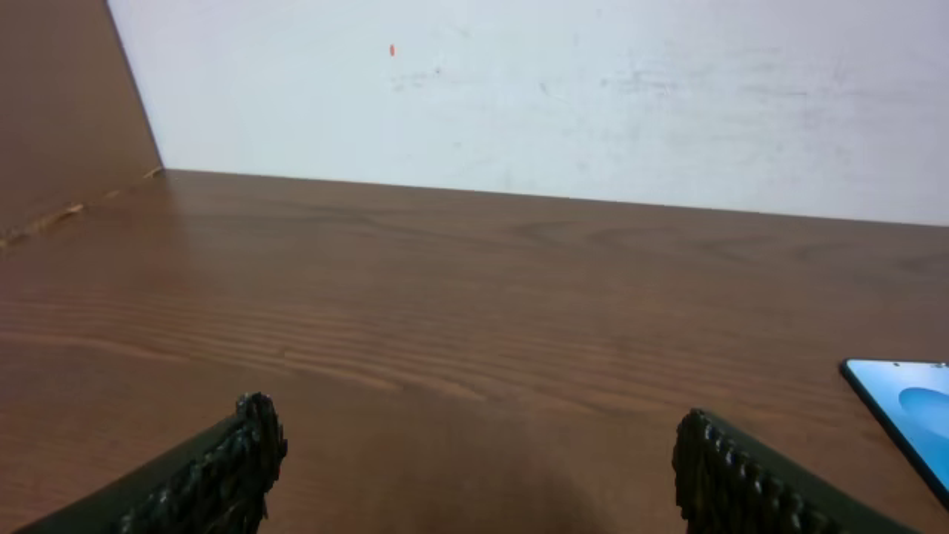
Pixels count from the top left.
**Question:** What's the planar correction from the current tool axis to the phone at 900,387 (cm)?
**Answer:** 28.6 centimeters right; 14.2 centimeters down.

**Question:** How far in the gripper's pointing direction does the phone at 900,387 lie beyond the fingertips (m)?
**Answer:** Roughly 0.184 meters.

